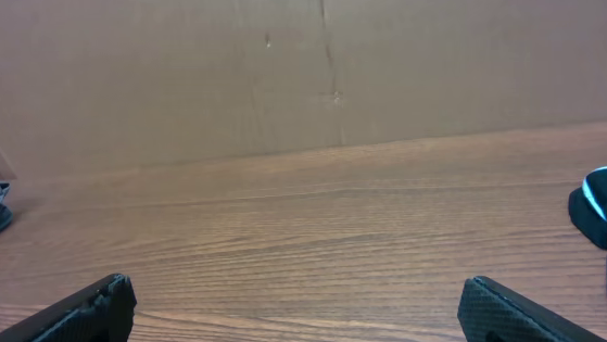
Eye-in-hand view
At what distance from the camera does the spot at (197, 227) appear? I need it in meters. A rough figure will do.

It's about 0.50 meters away.

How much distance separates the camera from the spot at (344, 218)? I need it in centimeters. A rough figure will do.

Looks like 45 centimeters.

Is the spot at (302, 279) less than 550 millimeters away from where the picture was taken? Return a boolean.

true

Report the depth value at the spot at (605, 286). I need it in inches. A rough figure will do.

11 inches, roughly.

